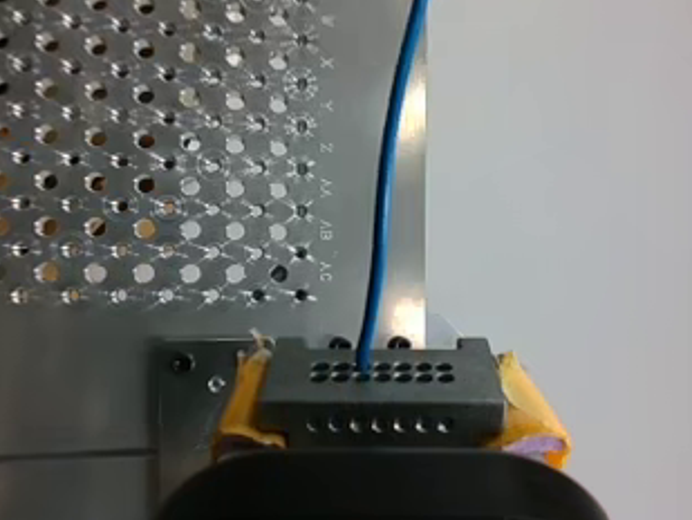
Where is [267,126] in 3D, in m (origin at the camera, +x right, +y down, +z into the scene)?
(-0.036, -0.062, 0.319)

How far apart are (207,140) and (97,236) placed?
6.5 cm

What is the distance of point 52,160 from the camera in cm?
30.2

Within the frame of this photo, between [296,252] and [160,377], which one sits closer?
[160,377]

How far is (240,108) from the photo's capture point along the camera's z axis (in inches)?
12.51

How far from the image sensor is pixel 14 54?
0.985ft

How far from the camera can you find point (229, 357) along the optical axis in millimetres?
308

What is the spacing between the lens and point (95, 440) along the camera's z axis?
0.984 feet

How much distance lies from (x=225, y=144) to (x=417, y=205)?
0.096 metres

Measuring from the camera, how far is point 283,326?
0.317m

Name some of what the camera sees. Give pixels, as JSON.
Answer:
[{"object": "connector", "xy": [381, 386]}]

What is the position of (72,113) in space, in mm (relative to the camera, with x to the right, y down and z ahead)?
(-119, -64, 304)

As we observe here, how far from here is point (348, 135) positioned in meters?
0.326

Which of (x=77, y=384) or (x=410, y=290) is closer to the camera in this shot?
(x=77, y=384)

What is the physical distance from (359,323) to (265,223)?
65mm

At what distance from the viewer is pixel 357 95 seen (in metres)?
0.327
